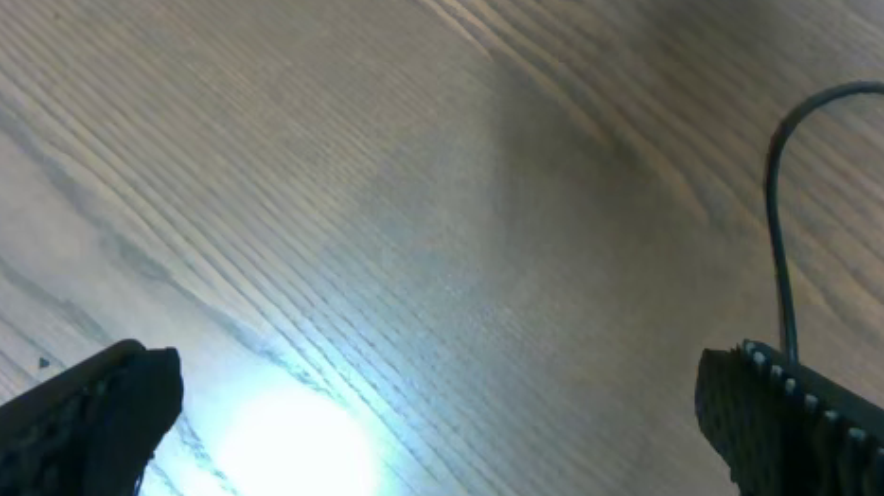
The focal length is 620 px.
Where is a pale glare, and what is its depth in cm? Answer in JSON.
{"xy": [296, 453], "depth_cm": 29.5}
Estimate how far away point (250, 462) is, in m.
0.294
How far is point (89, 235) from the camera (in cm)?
31.5
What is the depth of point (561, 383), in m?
0.296
